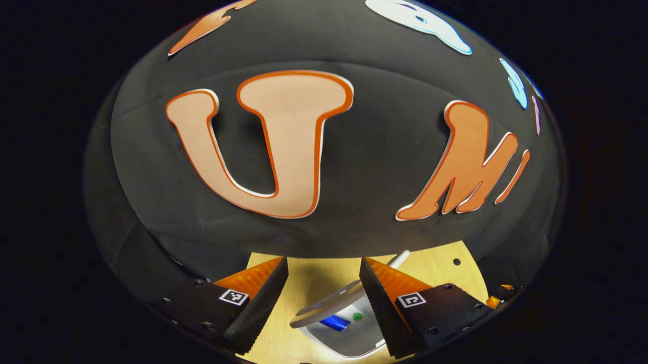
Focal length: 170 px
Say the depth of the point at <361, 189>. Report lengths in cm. 30.2 cm
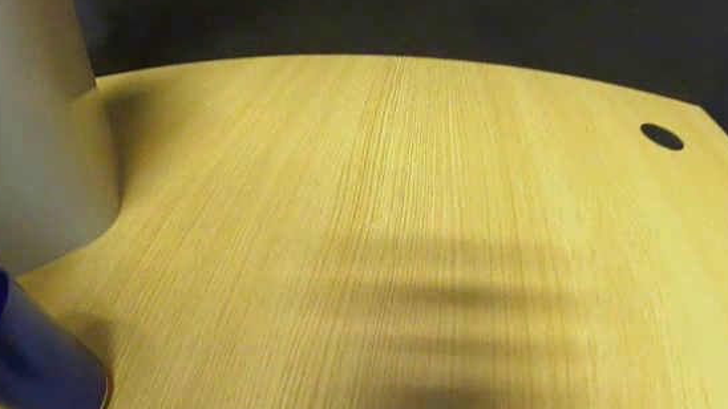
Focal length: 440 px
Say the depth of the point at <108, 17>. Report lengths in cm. 47.2 cm
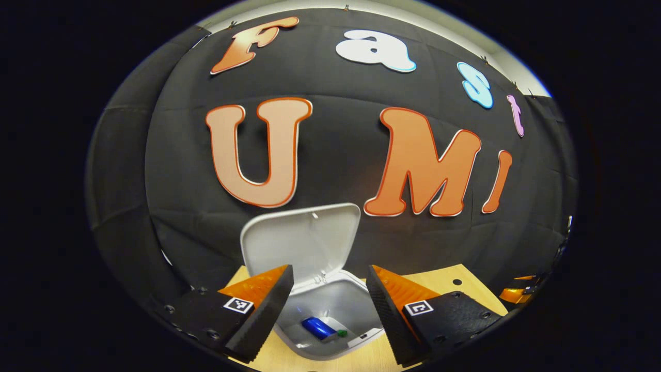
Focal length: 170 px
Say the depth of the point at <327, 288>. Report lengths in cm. 34.3 cm
